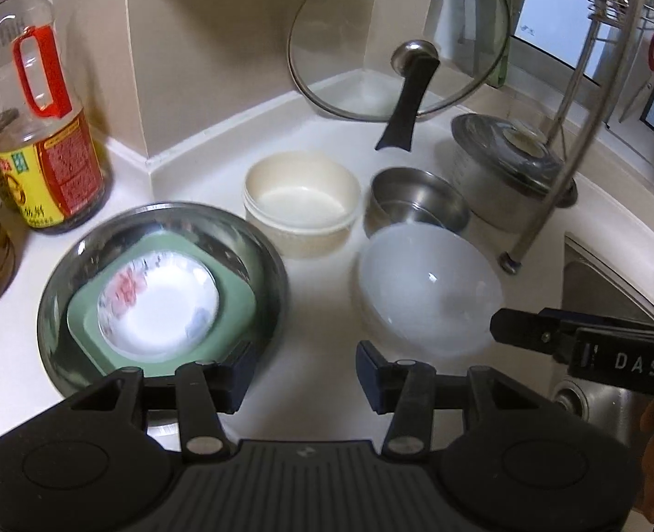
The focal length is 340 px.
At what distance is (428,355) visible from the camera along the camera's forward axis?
23.2 centimetres

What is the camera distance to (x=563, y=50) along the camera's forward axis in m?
0.472

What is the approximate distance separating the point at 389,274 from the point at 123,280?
223 mm

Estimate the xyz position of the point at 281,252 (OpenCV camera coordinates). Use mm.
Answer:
(-42, -13, 315)

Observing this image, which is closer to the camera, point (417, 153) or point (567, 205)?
point (567, 205)

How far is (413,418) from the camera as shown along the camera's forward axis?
0.070 metres

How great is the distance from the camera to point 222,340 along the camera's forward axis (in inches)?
9.81

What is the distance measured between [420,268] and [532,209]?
0.195 metres

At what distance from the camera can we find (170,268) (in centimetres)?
27.2

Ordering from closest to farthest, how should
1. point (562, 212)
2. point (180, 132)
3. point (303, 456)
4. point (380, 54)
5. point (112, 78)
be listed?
point (303, 456), point (112, 78), point (180, 132), point (562, 212), point (380, 54)

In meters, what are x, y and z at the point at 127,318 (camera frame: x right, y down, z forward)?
(-0.162, 0.044, 0.246)

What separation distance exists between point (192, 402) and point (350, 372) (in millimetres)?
198

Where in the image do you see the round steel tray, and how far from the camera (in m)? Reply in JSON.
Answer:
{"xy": [79, 257], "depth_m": 0.249}

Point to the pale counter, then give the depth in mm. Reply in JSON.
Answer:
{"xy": [314, 387], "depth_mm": 248}

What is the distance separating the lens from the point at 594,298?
0.424 meters

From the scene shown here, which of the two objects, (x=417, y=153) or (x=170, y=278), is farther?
(x=417, y=153)

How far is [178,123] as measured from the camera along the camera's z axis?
311mm

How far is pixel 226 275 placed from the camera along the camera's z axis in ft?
0.926

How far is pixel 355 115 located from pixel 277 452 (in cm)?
54.4
